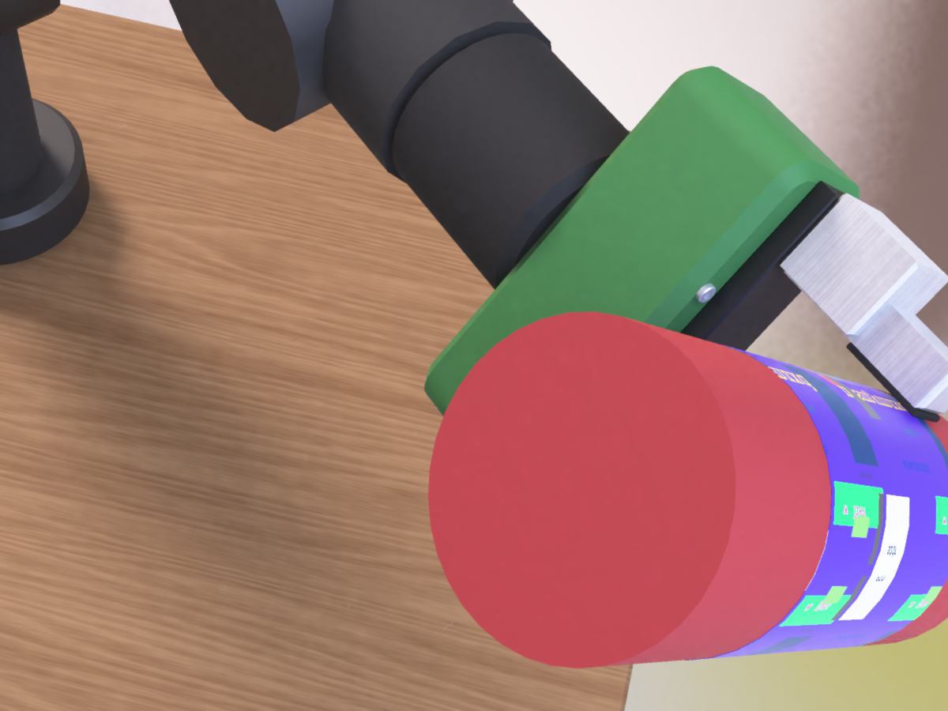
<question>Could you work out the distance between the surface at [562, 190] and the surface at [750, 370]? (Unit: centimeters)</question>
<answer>11.6</answer>
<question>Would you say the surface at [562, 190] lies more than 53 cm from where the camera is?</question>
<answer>No</answer>
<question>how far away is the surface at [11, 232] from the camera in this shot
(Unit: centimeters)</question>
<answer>81.4</answer>
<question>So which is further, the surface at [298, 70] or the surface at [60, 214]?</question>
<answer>surface at [60, 214]</answer>
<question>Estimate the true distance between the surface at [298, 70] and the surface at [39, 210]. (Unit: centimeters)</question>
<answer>41.7</answer>
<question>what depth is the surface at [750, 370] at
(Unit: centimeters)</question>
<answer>28.7</answer>
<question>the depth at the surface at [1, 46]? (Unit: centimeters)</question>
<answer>75.1</answer>
